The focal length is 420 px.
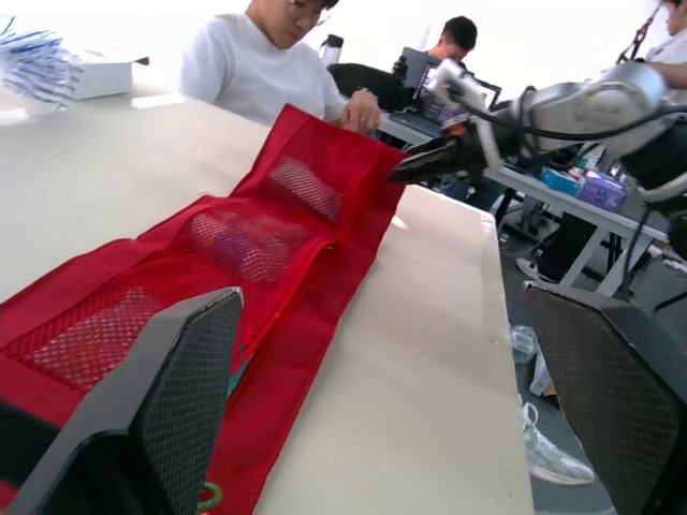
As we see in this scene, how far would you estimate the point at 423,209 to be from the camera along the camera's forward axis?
61.6cm

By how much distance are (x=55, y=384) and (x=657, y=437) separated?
0.233 m

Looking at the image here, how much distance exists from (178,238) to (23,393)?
0.154 m

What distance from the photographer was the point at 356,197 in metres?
0.431

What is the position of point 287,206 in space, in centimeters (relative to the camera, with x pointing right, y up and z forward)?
(-5.8, 5.3, 43.5)

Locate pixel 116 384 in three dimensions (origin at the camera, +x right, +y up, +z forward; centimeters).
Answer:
(-3.3, -1.8, 6.1)

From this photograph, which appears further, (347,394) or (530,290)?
(347,394)

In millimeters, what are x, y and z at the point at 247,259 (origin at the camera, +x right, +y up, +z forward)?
(-73, -1, 321)

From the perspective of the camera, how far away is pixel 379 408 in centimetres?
26.5

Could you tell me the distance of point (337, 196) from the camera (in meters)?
0.438

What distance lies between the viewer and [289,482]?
0.208m

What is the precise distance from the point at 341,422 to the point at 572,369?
0.616ft

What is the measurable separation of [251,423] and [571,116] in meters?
0.356

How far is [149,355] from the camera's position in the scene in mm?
66

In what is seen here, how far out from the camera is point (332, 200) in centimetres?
43.6

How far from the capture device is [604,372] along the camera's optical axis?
0.071m

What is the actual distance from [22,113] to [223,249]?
0.348 metres

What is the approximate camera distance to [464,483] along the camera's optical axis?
0.237 m

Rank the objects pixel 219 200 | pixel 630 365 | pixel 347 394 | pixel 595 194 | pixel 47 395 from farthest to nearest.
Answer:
pixel 595 194
pixel 219 200
pixel 347 394
pixel 47 395
pixel 630 365

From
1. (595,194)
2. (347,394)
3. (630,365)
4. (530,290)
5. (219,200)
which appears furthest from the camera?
(595,194)

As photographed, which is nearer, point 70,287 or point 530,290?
point 530,290

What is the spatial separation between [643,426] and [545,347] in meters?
0.031

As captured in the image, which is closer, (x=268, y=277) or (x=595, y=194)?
(x=268, y=277)
